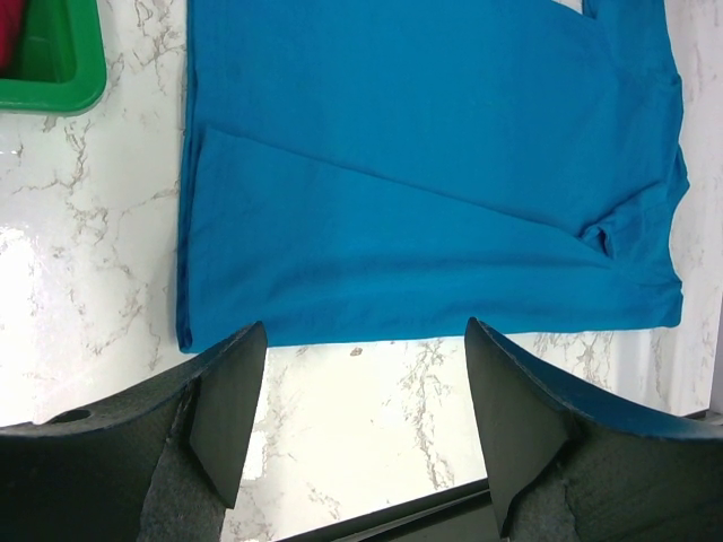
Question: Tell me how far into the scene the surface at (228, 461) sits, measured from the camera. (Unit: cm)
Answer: The depth is 10.9 cm.

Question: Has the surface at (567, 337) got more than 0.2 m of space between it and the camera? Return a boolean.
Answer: True

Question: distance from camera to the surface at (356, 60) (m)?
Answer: About 0.323 m from the camera.

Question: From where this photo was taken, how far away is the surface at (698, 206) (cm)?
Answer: 63.4 cm.

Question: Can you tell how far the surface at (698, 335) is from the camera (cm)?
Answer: The camera is 67.1 cm from the surface at (698, 335).

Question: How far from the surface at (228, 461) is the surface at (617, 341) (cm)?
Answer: About 56.2 cm.

